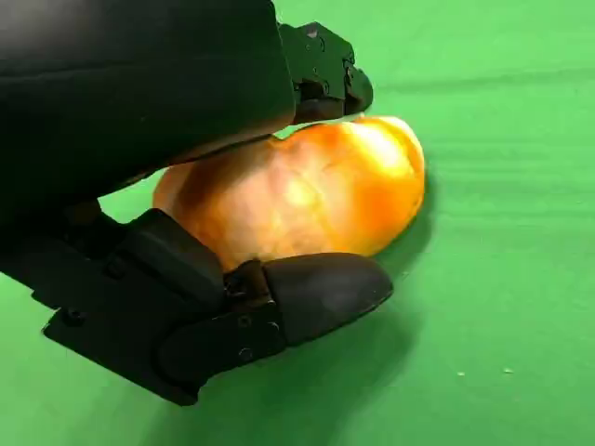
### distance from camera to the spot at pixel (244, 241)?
around 4.8 in

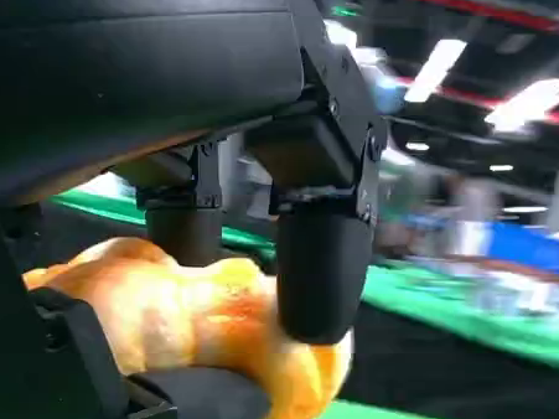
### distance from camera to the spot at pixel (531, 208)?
around 182.7 in

